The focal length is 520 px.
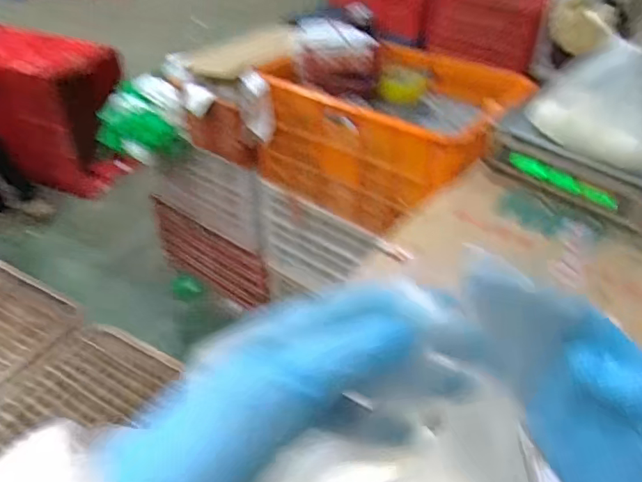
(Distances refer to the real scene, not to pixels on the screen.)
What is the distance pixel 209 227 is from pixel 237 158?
1.297 ft

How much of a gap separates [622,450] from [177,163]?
5.233ft

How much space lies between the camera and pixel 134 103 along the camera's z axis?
62.20 inches

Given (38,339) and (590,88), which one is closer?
(590,88)

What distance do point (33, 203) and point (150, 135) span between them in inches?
34.34

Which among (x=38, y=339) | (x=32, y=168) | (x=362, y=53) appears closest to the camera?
(x=38, y=339)

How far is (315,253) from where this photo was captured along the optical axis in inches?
59.53

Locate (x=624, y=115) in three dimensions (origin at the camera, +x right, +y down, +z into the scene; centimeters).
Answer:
(51.8, -21.4, 88.5)

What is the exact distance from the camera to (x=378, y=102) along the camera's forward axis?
1398 mm

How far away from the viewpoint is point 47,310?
107.5cm

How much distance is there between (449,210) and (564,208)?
0.204 metres

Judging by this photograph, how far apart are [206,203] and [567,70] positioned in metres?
1.170

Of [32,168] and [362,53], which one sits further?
[32,168]

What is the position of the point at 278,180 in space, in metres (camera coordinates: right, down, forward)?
(-0.120, -0.170, 1.449)

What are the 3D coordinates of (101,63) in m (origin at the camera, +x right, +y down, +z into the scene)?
(-0.882, -0.714, 2.080)

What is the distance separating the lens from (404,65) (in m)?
1.332

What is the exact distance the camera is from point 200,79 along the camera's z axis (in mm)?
1401

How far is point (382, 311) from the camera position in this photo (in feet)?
0.671

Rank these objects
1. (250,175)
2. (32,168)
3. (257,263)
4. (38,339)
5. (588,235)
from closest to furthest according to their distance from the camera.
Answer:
1. (588,235)
2. (38,339)
3. (250,175)
4. (257,263)
5. (32,168)

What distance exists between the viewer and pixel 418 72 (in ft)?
4.336

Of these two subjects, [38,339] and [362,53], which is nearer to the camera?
[38,339]

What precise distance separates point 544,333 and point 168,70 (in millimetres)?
1404

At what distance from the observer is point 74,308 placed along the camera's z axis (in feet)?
3.529
